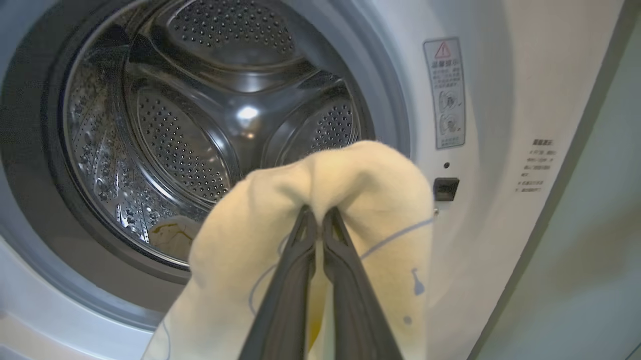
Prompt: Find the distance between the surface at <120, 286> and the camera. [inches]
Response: 9.1 inches.

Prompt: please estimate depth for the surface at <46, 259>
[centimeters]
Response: The depth is 19.2 centimeters.

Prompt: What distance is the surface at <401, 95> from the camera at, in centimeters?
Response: 17.3 centimeters or so.

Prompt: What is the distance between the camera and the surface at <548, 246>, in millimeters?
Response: 233 millimeters.

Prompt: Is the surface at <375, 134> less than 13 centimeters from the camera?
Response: No.

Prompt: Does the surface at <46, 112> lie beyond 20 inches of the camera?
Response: No.

